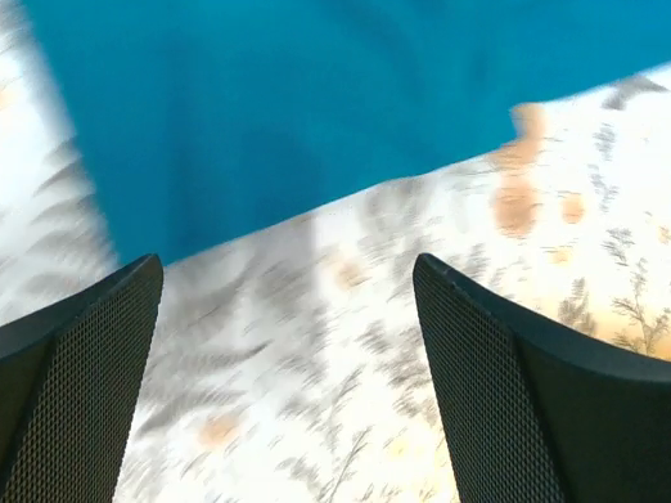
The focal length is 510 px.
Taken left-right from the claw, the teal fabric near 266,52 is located 10mm left.
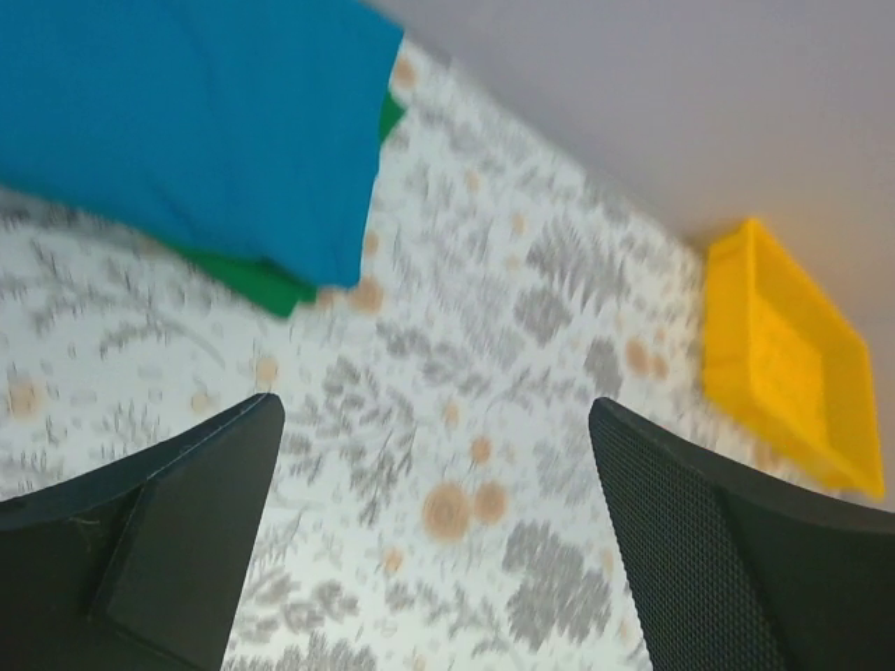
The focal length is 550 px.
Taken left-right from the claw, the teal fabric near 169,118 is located 136mm left.
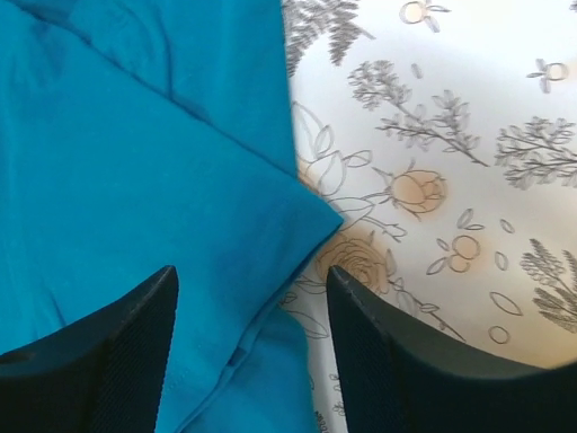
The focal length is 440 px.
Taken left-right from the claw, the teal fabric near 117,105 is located 63mm left.
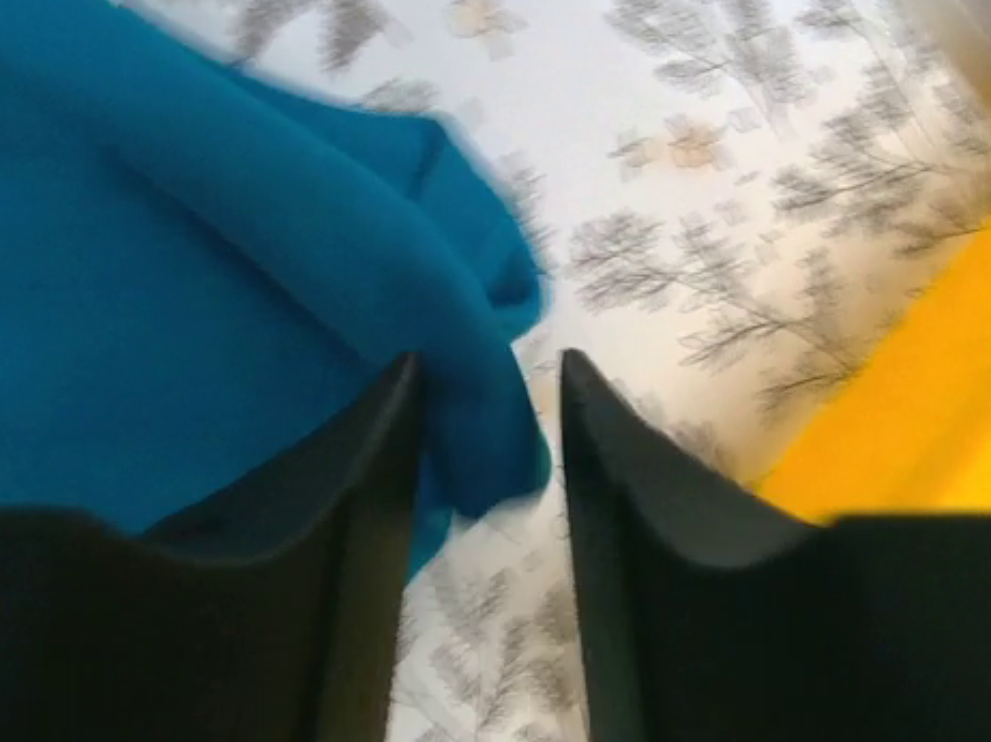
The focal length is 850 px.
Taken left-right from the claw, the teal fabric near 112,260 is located 68mm left.
